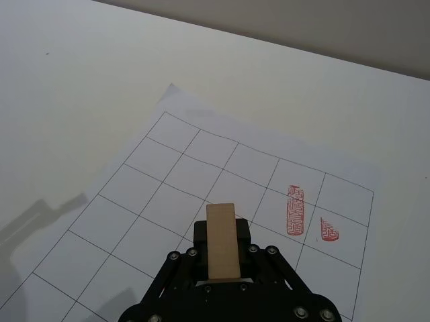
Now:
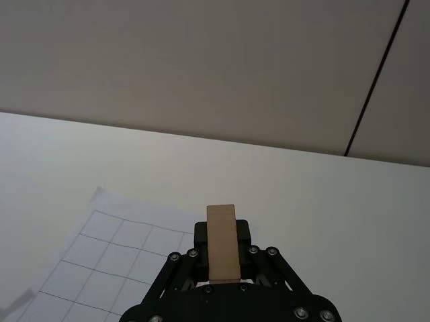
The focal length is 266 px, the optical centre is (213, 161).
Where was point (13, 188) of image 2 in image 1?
[69, 71]
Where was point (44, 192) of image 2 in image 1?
[105, 81]
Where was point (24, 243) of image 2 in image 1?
[81, 135]
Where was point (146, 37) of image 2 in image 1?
out of view
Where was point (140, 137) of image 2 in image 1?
[222, 33]
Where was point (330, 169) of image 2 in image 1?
out of view
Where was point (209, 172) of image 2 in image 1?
[313, 89]
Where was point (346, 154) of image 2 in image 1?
out of view
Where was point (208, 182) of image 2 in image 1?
[312, 101]
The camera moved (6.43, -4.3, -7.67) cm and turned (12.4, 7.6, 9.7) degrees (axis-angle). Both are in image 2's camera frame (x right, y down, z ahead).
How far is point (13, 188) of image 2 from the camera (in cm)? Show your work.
Same point in image 1: (69, 71)
Lens distortion: small
Corrected for the turn = (69, 71) rotated by (-12.4, -7.6, -9.7) degrees = (17, 156)
Parallax in y = 156 − 188 = -32 px
Pixels from centre = 156 − 161 = -5 px
Depth = (focal length × move down − pixels from centre × move ahead) / parallax = (266 × (-4.3) − (-5) × (-7.67)) / (-32) = (-1143.8 − 38.35) / (-32) = -1182.15 / (-32) = 36.9 cm
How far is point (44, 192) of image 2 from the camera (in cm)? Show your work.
Same point in image 1: (105, 81)
Lens distortion: small
Corrected for the turn = (105, 81) rotated by (-12.4, -7.6, -9.7) degrees = (58, 160)
Parallax in y = 160 − 192 = -32 px
Pixels from centre = 160 − 161 = -1 px
Depth = (focal length × move down − pixels from centre × move ahead) / parallax = (266 × (-4.3) − (-1) × (-7.67)) / (-32) = (-1143.8 − 7.67) / (-32) = -1151.47 / (-32) = 36.0 cm
